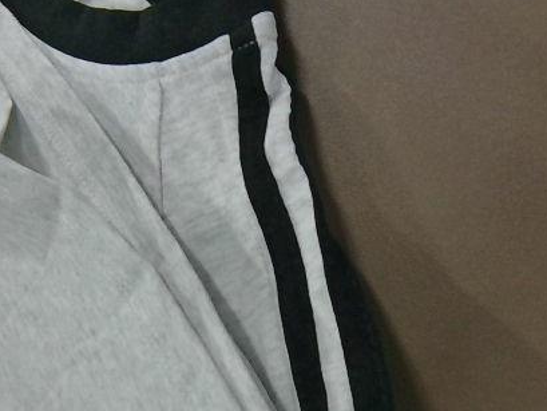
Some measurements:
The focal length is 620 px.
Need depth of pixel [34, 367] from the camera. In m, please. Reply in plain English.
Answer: In this image, the depth of pixel [34, 367] is roughly 0.24m.
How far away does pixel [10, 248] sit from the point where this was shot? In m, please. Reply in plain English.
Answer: Looking through the camera, pixel [10, 248] is about 0.25m away.
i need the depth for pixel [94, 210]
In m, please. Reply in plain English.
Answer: Pixel [94, 210] lies at roughly 0.23m from the camera.
